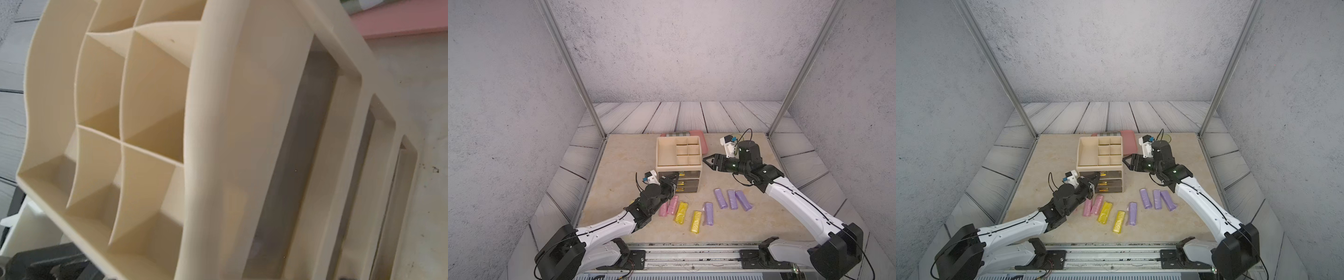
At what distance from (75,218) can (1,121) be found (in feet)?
1.811

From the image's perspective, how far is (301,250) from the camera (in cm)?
18.8

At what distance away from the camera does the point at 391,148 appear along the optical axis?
23.8 centimetres

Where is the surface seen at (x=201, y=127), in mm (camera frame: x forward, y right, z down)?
(116, -8, -5)

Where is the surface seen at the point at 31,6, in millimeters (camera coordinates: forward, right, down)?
(619, -370, -242)

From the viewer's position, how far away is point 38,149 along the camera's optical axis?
0.264 metres

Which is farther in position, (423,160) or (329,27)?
(423,160)

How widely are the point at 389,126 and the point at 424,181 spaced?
0.101 meters

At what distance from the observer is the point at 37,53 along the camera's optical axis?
246mm

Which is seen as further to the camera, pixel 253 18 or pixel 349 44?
pixel 349 44

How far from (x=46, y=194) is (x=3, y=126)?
20.13 inches

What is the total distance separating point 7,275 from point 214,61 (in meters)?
0.210

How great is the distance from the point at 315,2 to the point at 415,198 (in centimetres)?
23.4

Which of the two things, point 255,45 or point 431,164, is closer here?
point 255,45

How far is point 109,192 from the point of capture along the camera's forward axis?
8.76 inches

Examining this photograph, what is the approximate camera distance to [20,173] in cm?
25.9

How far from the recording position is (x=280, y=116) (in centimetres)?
15.1

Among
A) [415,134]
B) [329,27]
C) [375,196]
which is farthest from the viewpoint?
[415,134]

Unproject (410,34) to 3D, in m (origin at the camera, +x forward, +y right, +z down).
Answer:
(0.342, 0.201, -0.106)

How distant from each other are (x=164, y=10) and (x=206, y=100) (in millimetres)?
70

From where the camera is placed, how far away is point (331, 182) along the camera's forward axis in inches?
7.35

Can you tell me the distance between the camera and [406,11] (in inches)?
13.68

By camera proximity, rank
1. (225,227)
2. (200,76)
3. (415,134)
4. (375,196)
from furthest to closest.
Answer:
(415,134)
(375,196)
(225,227)
(200,76)
